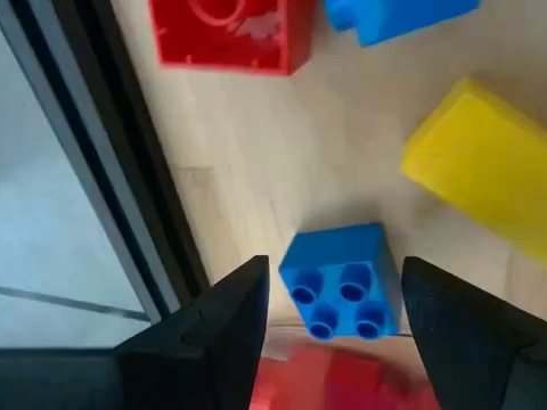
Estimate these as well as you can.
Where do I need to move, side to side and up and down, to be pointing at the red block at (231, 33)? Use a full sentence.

The gripper is lined up with the red block at (231, 33) once it moves 2.7 cm to the left and 6.4 cm up.

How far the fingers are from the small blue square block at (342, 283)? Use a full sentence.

The small blue square block at (342, 283) lies roughly 0.6 cm from the fingertips.

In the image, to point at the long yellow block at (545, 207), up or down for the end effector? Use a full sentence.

For the jaws to point directly at the long yellow block at (545, 207), the camera frame direction is up.

